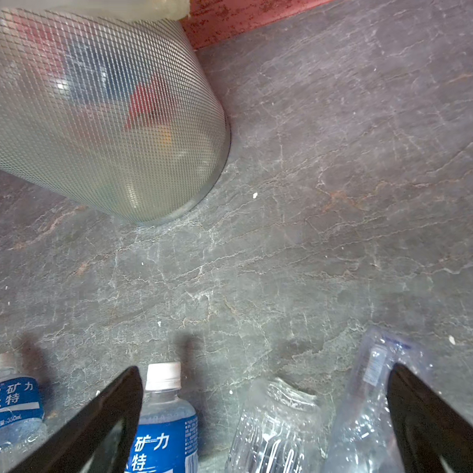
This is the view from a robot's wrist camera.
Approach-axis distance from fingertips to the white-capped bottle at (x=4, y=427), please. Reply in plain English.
Close to 10.1 cm.
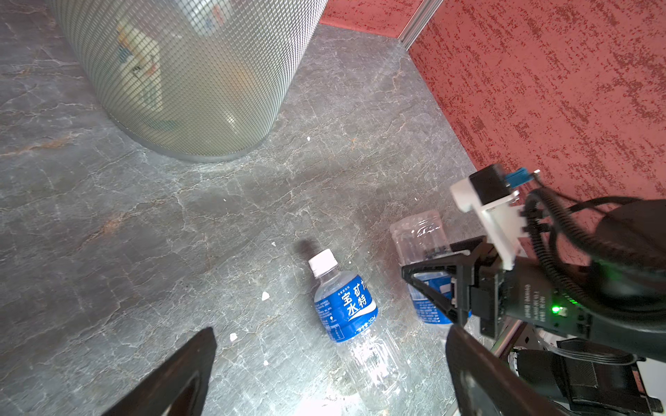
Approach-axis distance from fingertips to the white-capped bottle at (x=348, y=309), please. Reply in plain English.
Close to 11.4 cm.
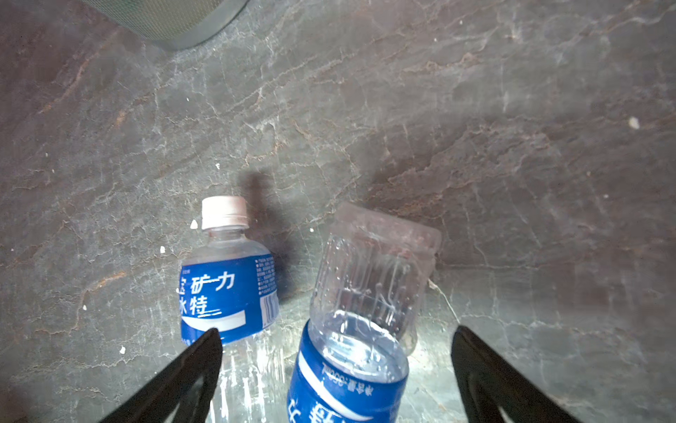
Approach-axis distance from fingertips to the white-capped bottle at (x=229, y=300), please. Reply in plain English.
Close to 4.3 cm.
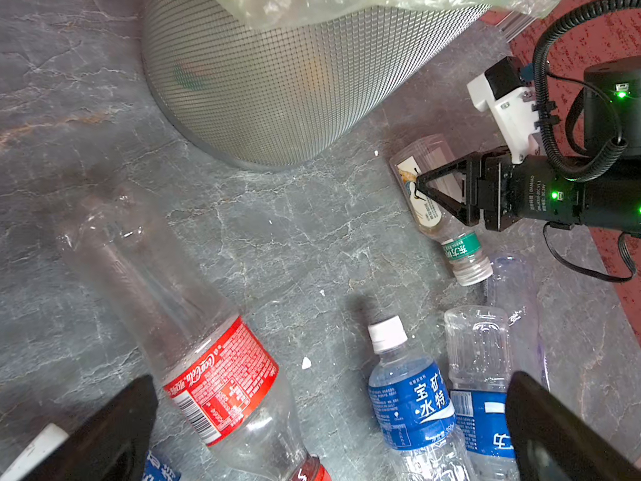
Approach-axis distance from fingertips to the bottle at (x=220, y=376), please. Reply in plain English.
Close to 8.8 cm.
